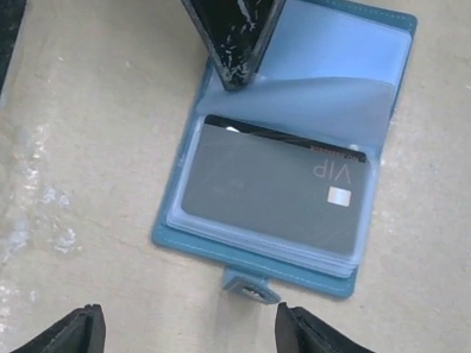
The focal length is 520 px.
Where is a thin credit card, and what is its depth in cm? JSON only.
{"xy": [277, 182], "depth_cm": 26.1}
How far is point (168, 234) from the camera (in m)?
0.259
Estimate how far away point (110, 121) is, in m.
0.279
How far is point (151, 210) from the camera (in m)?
0.267
